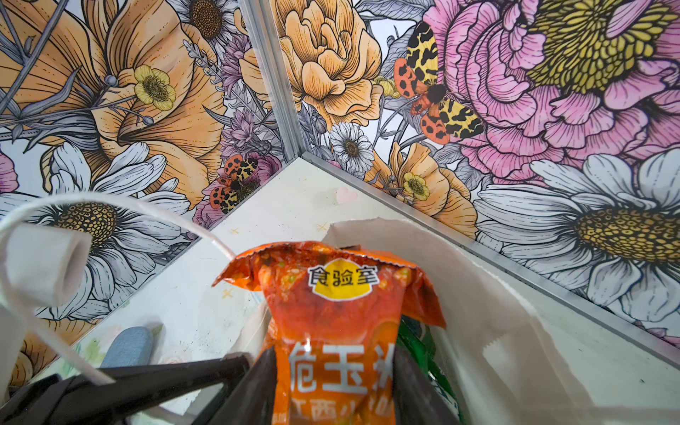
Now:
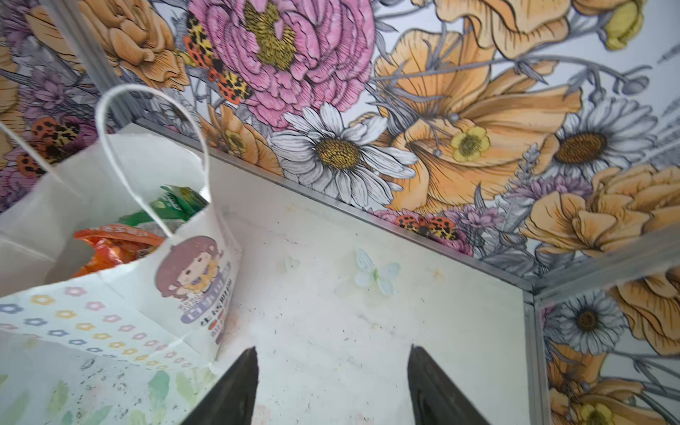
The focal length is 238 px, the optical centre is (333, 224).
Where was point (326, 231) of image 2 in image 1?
[572, 356]
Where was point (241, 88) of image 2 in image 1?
[463, 123]
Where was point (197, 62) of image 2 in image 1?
[402, 91]
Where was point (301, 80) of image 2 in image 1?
[625, 108]
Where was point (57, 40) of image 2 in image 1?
[258, 82]
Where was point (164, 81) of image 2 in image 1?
[346, 115]
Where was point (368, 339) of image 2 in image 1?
out of view
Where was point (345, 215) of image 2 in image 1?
[606, 331]
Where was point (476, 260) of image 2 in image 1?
out of view
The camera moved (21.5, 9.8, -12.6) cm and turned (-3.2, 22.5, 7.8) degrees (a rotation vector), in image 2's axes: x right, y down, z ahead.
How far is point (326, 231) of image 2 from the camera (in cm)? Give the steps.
Match in image 1: (572, 356)
Lens distortion: small, but non-square pixels can throw off triangulation
Depth ≈ 56.9 cm
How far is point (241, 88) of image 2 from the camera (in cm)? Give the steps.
Match in image 1: (463, 123)
Lens distortion: small, but non-square pixels can throw off triangulation
Depth ≈ 49.7 cm
